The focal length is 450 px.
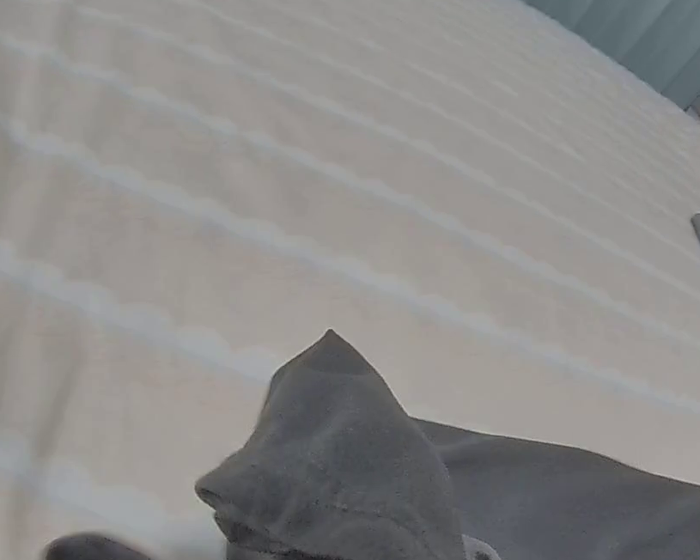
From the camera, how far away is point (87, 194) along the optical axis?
227mm

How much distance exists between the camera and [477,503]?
177mm

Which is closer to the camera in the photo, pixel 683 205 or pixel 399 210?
pixel 399 210

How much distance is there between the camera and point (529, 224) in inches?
13.66

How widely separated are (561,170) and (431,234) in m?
0.233

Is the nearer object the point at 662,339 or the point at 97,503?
the point at 97,503

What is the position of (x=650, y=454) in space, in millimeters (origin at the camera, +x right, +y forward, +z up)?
(197, 239, -116)

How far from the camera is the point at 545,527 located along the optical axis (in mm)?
175

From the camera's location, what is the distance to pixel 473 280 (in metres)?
0.283

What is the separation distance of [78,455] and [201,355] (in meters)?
0.067

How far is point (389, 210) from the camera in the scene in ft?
0.973

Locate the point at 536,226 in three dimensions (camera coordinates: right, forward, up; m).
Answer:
(0.153, 0.348, 0.046)

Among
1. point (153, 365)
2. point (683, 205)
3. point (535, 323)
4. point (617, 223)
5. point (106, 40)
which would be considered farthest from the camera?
point (683, 205)

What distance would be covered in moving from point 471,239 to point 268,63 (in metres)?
0.225

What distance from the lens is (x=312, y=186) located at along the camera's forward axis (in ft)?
0.937

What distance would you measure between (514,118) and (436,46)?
5.72 inches

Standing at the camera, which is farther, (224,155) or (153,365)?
(224,155)

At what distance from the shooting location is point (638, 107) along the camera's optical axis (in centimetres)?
78.5

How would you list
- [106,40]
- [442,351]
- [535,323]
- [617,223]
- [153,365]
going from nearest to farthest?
1. [153,365]
2. [442,351]
3. [535,323]
4. [106,40]
5. [617,223]

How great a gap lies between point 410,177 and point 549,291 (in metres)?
0.133

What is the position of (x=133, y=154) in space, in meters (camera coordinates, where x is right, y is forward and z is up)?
(-0.129, 0.255, 0.075)

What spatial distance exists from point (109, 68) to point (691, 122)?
1313 mm

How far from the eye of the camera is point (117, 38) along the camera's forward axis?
318 millimetres
